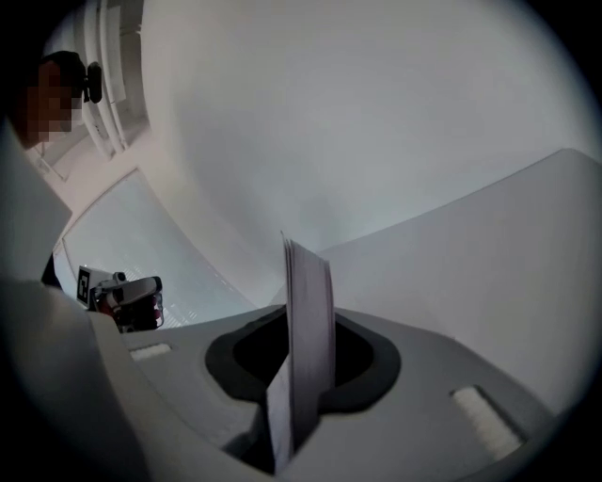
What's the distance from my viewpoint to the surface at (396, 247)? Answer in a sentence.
The surface at (396, 247) appears at a camera distance of 0.257 metres.
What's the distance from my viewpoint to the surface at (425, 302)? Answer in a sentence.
The surface at (425, 302) appears at a camera distance of 0.139 metres.
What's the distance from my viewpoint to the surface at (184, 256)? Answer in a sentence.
The surface at (184, 256) appears at a camera distance of 0.898 metres.
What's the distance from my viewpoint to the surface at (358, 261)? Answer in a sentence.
The surface at (358, 261) appears at a camera distance of 0.326 metres.
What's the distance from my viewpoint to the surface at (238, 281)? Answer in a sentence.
The surface at (238, 281) appears at a camera distance of 1.041 metres.
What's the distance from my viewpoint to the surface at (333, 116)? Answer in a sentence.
The surface at (333, 116) appears at a camera distance of 0.216 metres.
